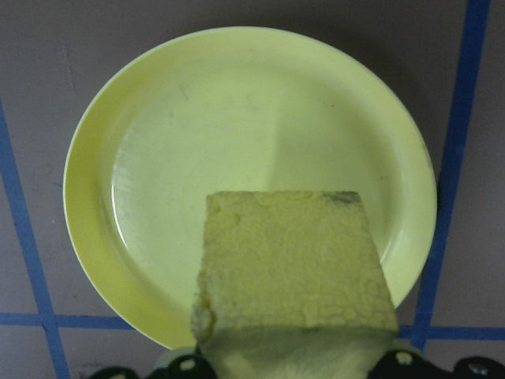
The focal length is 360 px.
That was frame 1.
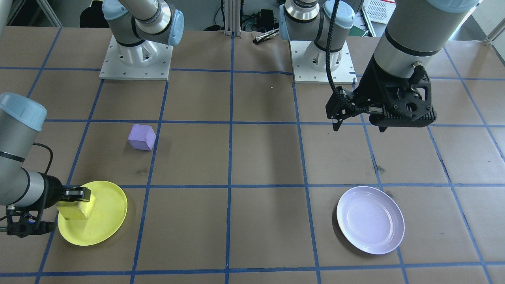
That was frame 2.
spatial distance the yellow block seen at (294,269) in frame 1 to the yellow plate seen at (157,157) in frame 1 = 0.107 metres.
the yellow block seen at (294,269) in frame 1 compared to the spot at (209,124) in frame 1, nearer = The yellow block seen at (294,269) in frame 1.
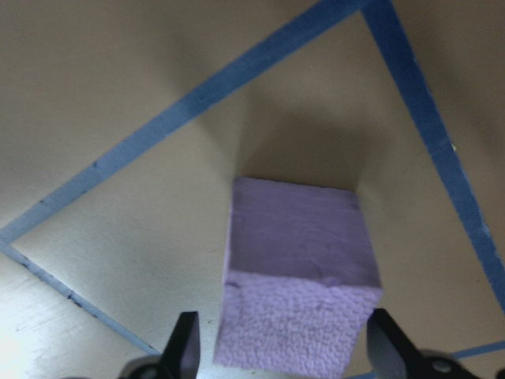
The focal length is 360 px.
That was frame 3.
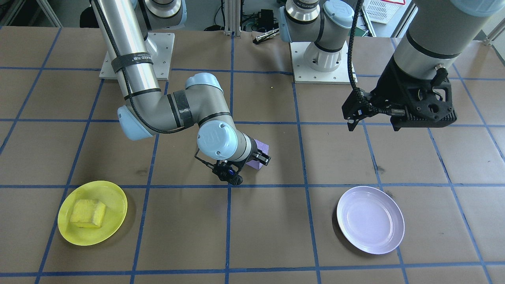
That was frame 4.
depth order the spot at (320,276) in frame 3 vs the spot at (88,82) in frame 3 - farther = The spot at (88,82) in frame 3.
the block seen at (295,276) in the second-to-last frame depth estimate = 0.128 metres.
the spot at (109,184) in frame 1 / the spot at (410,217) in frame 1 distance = 0.158 metres.
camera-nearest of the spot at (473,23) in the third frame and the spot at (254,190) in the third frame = The spot at (473,23) in the third frame.
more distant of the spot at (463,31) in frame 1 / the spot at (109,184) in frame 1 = The spot at (109,184) in frame 1.
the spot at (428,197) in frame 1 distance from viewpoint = 0.180 metres.
